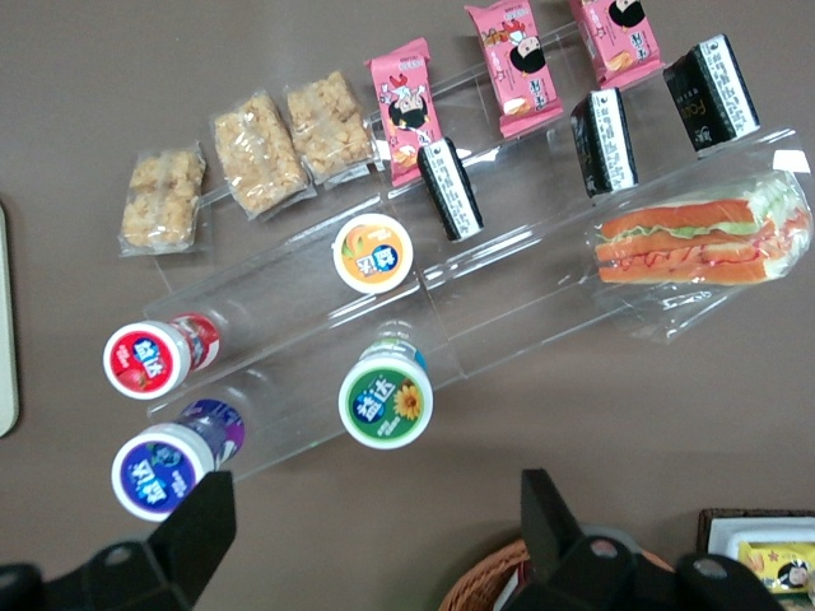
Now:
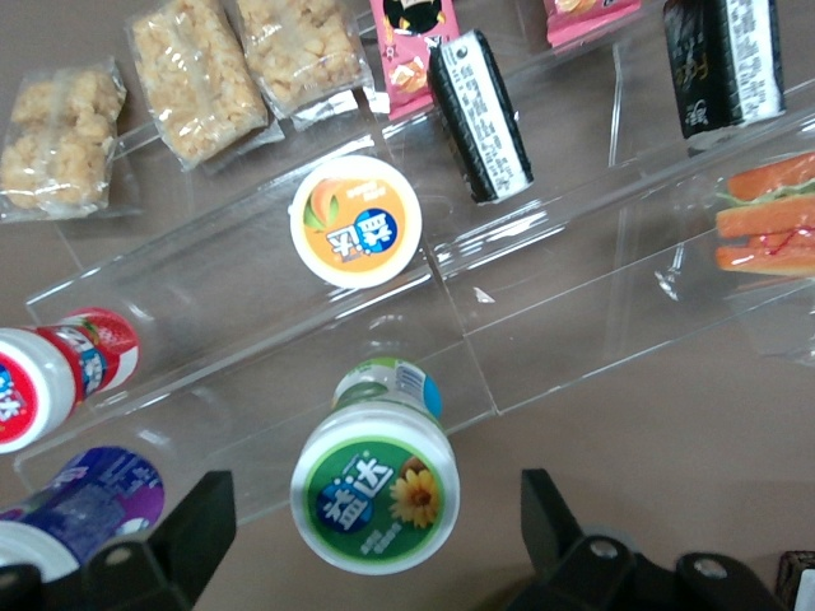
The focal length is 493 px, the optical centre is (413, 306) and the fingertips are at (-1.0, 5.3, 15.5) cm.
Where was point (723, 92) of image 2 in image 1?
[600, 172]
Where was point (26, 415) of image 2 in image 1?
[165, 374]
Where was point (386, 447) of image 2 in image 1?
[392, 372]
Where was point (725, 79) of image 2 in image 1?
[600, 165]
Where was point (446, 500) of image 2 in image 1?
[424, 403]
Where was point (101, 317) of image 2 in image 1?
[196, 318]
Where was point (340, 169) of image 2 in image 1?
[363, 221]
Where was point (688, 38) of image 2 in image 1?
[581, 138]
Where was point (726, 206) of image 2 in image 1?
[600, 242]
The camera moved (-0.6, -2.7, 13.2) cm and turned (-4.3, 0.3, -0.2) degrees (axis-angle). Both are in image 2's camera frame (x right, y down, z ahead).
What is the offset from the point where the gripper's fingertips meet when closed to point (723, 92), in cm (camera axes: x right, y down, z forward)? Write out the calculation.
Same point in image 1: (600, 172)
Lens distortion: small
With the camera's turn undone = (600, 172) rotated by (4.3, -0.3, 0.2) degrees = (602, 132)
Parallax in x = 602 - 723 = -121 px
Pixels from centre = 602 - 413 = 189 px
Depth = (focal length * move right - pixels from centre * move ahead) / parallax = (493 * (-0.6) - 189 * 13.2) / (-121) = (-295.8 - 2494.8) / (-121) = -2790.6 / (-121) = 23.1 cm
Right of the camera ≈ 14.8 cm
Down from the camera ≈ -10.2 cm
Offset = (right, down, depth) - fingertips = (14.8, -10.2, 23.1) - (-1.0, 5.3, 15.5) = (15.8, -15.5, 7.6) cm
Would the fingertips close on that exact spot? no
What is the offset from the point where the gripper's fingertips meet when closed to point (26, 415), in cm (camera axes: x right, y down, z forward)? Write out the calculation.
Same point in image 1: (165, 374)
Lens distortion: small
With the camera's turn undone = (165, 374) rotated by (4.3, -0.3, 0.2) degrees = (163, 336)
Parallax in x = 163 - 26 = 137 px
Pixels from centre = 163 - 413 = -250 px
Depth = (focal length * move right - pixels from centre * move ahead) / parallax = (493 * (-0.6) - (-250) * 13.2) / 137 = (-295.8 - (-3300)) / 137 = 3004.2 / 137 = 21.9 cm
Right of the camera ≈ -17.4 cm
Down from the camera ≈ 4.9 cm
Offset = (right, down, depth) - fingertips = (-17.4, 4.9, 21.9) - (-1.0, 5.3, 15.5) = (-16.4, -0.4, 6.4) cm
Would the fingertips close on that exact spot? no
